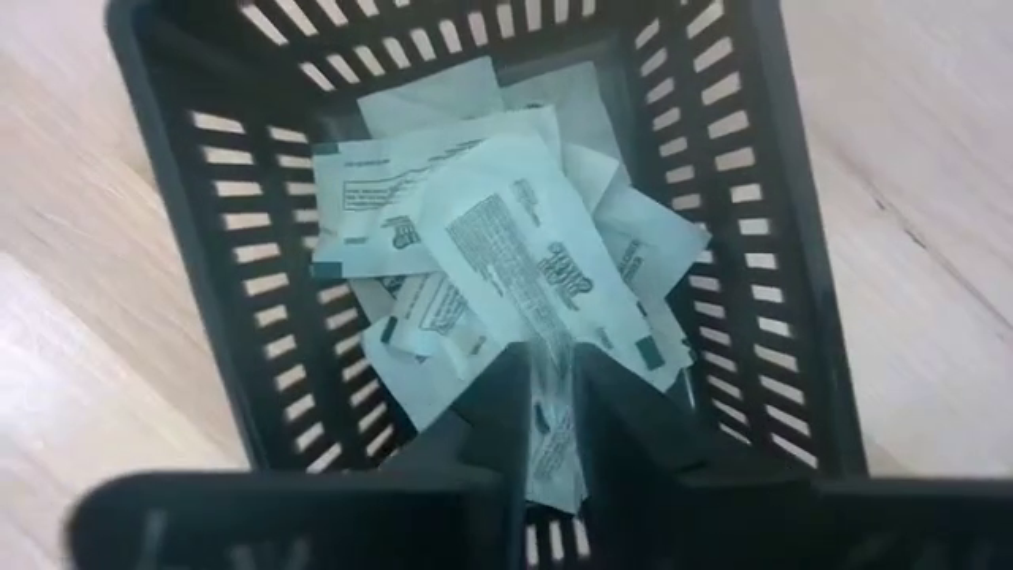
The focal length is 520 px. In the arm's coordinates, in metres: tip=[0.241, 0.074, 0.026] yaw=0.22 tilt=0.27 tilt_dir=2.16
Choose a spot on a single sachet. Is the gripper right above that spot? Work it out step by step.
Single sachet: at (550, 372)
Spot straight below the gripper: (554, 366)
Gap right in the image ≈ -0.001 m
Gap up in the image ≈ -0.002 m
Image right, in the arm's axes = (cos(yaw), sin(yaw)) = (cos(0.22), sin(0.22)) = (0.976, 0.218)
Image up, in the arm's axes = (-sin(yaw), cos(yaw)) = (-0.218, 0.976)
Move = gap right × image right + gap up × image up = -0.001 × (0.976, 0.218) + (-0.002) × (-0.218, 0.976) = (-0.001, -0.002) m
Goal = tip + move = (0.241, 0.074) + (-0.001, -0.002) = (0.240, 0.072) m
Distance to move = √((-0.001)² + (-0.002)²) = 0.002 m
Lined up (within 0.02 m)? 0.002 < 0.02, so yes
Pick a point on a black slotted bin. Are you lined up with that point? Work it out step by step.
Black slotted bin: at (192, 255)
Spot straight below the gripper: (554, 366)
Gap right in the image ≈ -0.068 m
Gap up in the image ≈ 0.025 m
Image right, in the arm's axes = (cos(yaw), sin(yaw)) = (cos(0.22), sin(0.22)) = (0.976, 0.218)
Image up, in the arm's axes = (-sin(yaw), cos(yaw)) = (-0.218, 0.976)
Move = gap right × image right + gap up × image up = -0.068 × (0.976, 0.218) + 0.025 × (-0.218, 0.976) = (-0.072, 0.010) m
Goal = tip + move = (0.241, 0.074) + (-0.072, 0.010) = (0.169, 0.084) m
Distance to move = √((-0.072)² + 0.010²) = 0.073 m
Lined up (within 0.02 m)? 0.073 ≥ 0.02, so no
